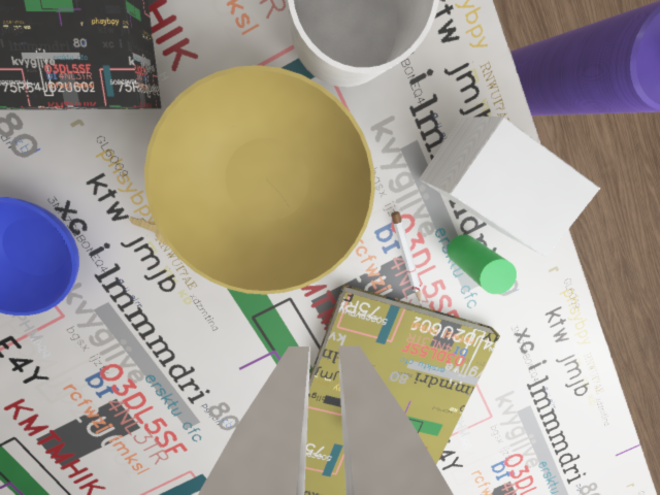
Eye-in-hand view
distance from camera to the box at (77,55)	27.2 centimeters
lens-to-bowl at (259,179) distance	34.8 centimeters
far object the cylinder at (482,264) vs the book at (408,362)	the book
